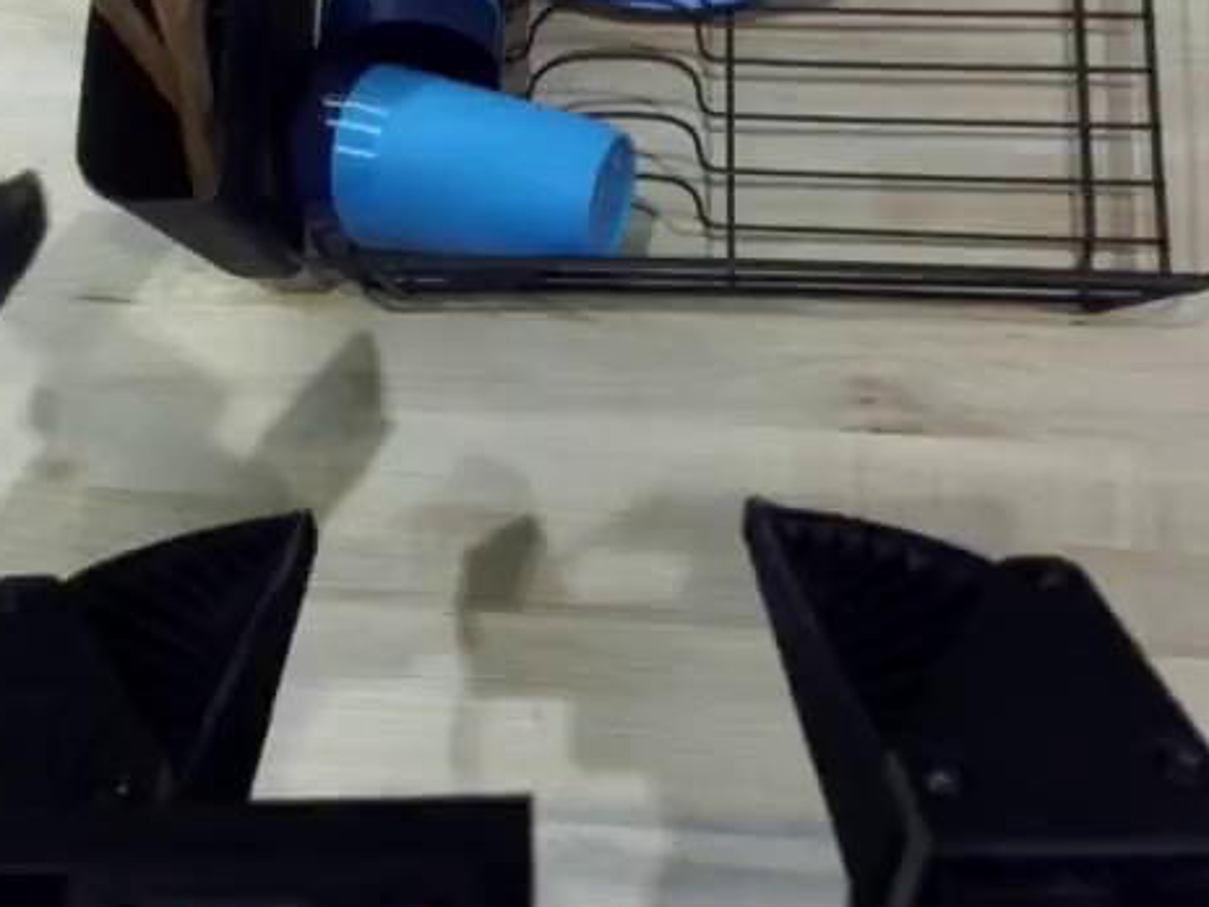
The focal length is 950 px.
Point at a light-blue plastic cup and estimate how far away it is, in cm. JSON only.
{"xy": [472, 170], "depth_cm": 35.3}
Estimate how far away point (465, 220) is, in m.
0.362
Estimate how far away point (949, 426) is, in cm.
43.2
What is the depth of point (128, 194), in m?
0.353
